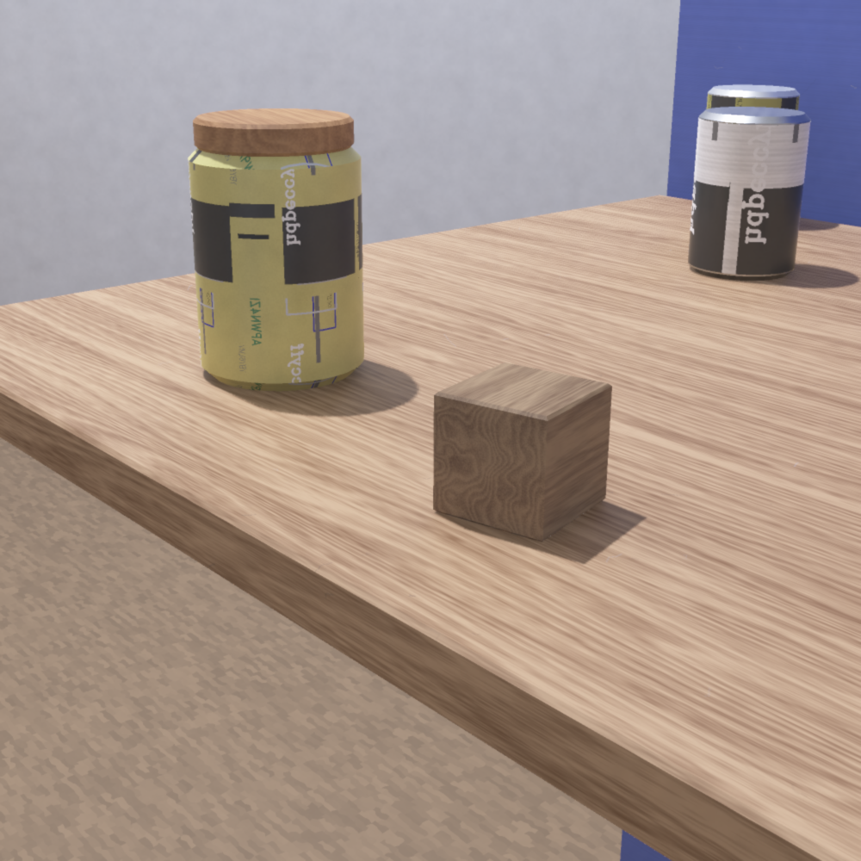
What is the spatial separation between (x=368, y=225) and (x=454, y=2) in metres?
0.715

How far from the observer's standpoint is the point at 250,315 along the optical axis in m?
0.600

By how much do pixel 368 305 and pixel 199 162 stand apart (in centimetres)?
20.9

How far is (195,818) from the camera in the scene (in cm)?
171.3

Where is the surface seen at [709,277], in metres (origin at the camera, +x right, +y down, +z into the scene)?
(0.193, -0.106, 0.858)

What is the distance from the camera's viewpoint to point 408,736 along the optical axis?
6.232ft

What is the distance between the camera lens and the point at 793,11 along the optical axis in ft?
3.497

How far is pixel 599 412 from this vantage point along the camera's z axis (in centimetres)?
46.9

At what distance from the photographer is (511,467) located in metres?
0.451

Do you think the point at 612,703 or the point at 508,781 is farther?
the point at 508,781

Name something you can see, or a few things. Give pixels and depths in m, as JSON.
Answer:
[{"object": "jar", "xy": [277, 247], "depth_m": 0.587}, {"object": "block", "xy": [521, 449], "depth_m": 0.446}]

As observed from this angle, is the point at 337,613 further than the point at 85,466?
No

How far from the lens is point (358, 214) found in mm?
615

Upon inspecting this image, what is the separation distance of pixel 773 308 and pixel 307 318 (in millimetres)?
327

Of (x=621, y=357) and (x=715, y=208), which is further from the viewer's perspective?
(x=715, y=208)

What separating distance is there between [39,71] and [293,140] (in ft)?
11.798

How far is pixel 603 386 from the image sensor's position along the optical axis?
470mm

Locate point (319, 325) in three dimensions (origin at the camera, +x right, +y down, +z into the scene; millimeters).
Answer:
(-54, -52, 607)
